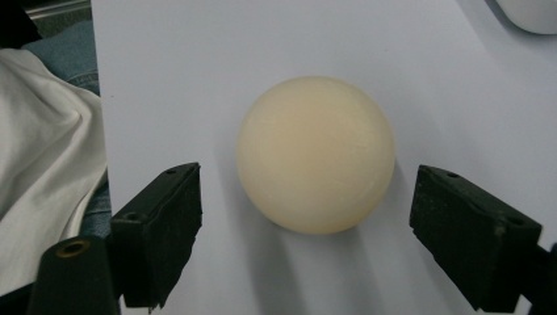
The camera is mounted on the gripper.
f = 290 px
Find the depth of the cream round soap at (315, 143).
It's about 11.0 cm away.

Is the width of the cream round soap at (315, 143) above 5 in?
no

